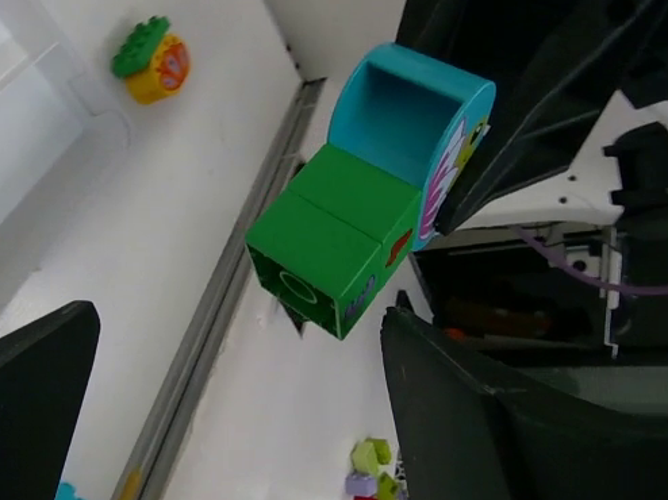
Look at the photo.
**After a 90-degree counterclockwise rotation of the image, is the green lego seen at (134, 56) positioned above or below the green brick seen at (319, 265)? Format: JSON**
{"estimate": "below"}

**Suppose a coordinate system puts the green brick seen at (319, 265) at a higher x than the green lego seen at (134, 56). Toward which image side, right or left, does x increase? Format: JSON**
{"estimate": "right"}

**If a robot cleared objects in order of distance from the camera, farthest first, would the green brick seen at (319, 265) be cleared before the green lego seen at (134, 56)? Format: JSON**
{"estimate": "no"}

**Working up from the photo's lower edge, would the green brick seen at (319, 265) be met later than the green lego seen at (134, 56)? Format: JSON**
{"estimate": "no"}

